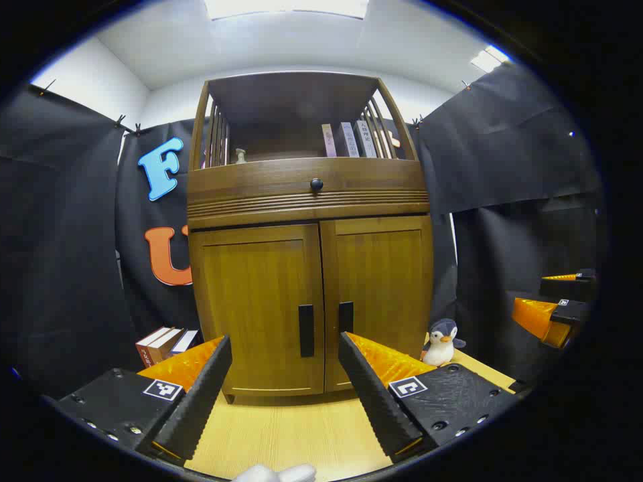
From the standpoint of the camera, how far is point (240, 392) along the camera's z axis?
1.279 ft

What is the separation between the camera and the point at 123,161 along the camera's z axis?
659 mm

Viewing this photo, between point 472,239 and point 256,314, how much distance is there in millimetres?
1237

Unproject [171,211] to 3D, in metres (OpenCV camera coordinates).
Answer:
(-0.645, -0.150, 0.761)

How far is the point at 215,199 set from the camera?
1.247 ft

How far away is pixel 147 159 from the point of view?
72.0 centimetres

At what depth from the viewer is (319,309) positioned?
0.415 meters

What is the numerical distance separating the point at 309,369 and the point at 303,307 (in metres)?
0.198

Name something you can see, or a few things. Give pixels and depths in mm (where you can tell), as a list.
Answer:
- penguin plush (443, 341)
- dark vertical handle (307, 329): 388 mm
- wooden shoe cabinet (309, 201): 412 mm
- top shelf (291, 138): 767 mm

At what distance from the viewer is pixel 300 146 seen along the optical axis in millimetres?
772

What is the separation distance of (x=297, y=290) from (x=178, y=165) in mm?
866

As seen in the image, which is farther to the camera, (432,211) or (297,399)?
(432,211)

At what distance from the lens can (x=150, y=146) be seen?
0.726 metres

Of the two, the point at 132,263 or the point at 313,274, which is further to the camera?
the point at 132,263

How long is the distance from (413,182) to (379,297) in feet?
0.995

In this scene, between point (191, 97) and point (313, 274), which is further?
point (191, 97)

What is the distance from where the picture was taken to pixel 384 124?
57.6cm

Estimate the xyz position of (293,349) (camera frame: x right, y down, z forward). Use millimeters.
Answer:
(-53, 267, 408)
